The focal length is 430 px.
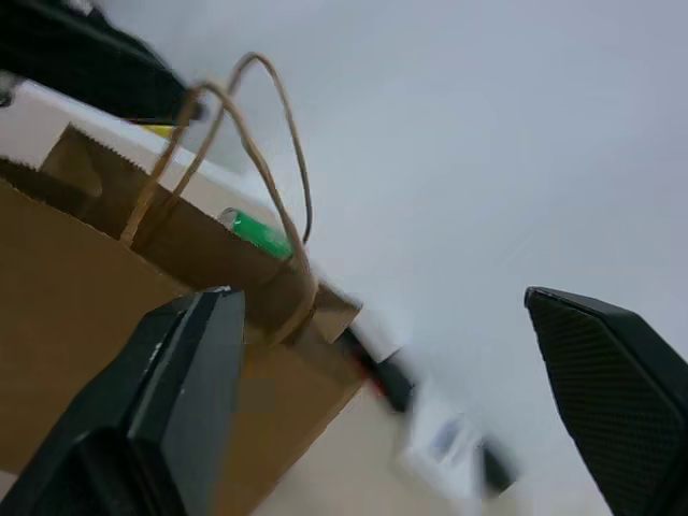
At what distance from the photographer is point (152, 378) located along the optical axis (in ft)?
0.197

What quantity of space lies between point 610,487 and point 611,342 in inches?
1.02

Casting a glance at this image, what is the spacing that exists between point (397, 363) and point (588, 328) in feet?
1.793

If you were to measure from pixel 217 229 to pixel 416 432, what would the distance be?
35.4 centimetres

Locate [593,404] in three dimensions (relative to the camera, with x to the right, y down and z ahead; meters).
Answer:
(0.047, 0.027, 0.077)

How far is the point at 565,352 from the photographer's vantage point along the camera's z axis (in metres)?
0.087

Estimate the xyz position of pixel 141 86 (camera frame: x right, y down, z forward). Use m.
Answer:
(-0.068, -0.059, 0.143)

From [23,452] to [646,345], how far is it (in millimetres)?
242

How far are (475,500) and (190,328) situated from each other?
46.4cm

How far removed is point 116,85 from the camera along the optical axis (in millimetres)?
142

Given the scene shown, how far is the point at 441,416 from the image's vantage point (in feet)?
1.725

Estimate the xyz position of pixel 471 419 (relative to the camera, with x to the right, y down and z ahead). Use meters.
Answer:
(0.177, 0.217, 0.568)

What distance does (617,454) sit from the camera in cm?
7.1

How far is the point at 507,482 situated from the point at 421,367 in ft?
0.620

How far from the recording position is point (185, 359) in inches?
2.52

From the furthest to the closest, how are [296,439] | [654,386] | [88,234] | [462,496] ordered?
[462,496]
[296,439]
[88,234]
[654,386]

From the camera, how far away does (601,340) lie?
0.243 ft

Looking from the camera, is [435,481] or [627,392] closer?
[627,392]

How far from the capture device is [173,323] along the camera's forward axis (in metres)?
0.072

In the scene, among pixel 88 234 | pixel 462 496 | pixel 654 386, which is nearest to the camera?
pixel 654 386

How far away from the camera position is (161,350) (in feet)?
0.214

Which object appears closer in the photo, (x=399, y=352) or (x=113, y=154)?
(x=113, y=154)

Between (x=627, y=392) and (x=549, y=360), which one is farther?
(x=549, y=360)
